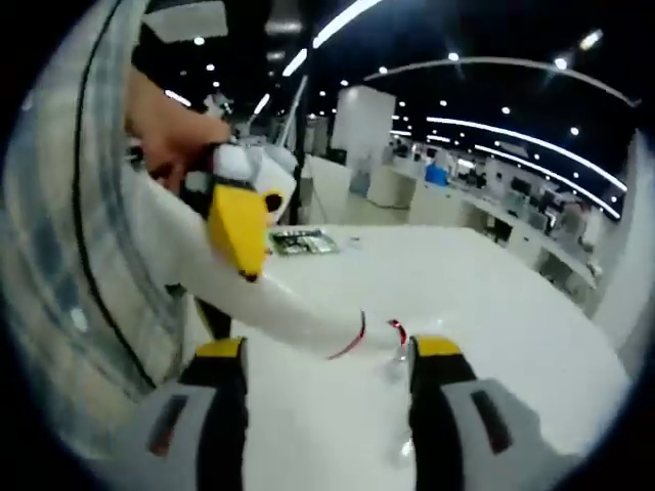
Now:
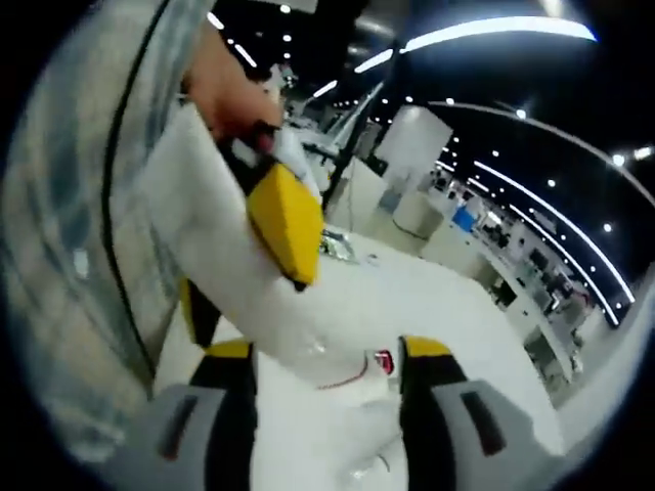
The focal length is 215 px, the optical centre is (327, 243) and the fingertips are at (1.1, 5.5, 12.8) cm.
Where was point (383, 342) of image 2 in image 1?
[389, 317]
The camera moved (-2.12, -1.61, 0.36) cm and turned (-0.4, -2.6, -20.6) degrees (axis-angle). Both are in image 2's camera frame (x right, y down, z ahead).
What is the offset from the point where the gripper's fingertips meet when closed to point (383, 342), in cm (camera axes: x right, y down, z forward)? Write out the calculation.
Same point in image 1: (389, 317)
Lens distortion: too large to triangulate
Depth by eye ≈ 31.7 cm
Right of the camera ≈ 9.1 cm
Down from the camera ≈ 16.1 cm
Offset = (right, down, depth) - fingertips = (9.1, 16.1, 31.7) - (1.1, 5.5, 12.8) = (8.0, 10.6, 18.9) cm
Between the fingers? no
